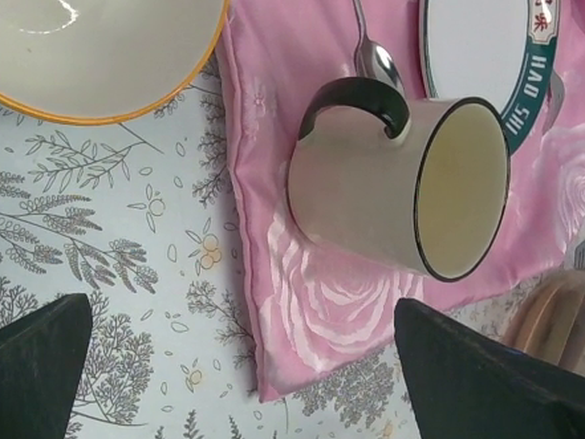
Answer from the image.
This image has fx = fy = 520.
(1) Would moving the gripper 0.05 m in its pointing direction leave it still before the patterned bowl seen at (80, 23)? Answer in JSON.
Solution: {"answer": true}
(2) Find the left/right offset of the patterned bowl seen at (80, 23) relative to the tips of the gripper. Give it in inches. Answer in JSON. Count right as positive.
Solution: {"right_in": -2.3}
